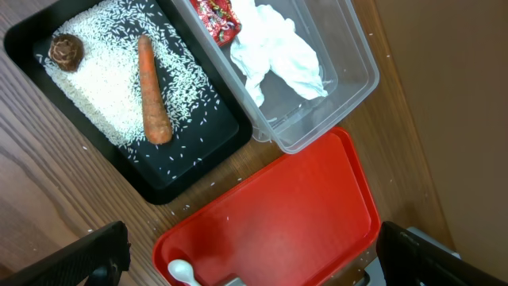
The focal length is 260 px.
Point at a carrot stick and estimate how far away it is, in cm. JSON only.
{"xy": [157, 132], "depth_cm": 34.3}
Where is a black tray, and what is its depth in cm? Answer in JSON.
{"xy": [225, 133], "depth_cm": 41.4}
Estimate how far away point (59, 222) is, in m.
0.36
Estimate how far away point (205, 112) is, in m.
0.40
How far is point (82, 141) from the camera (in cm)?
35.0
